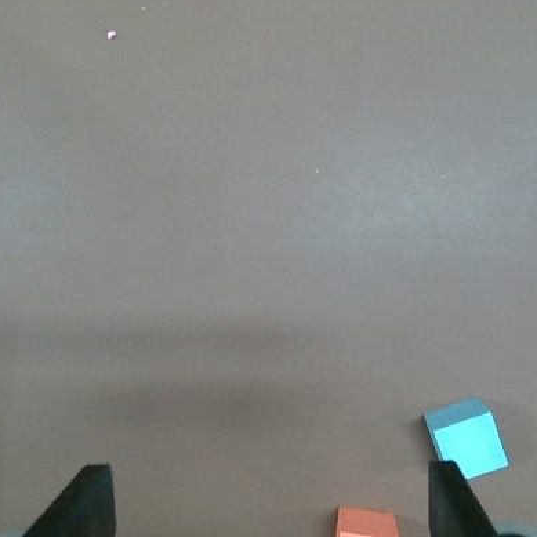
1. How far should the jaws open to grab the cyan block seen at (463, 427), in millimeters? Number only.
62
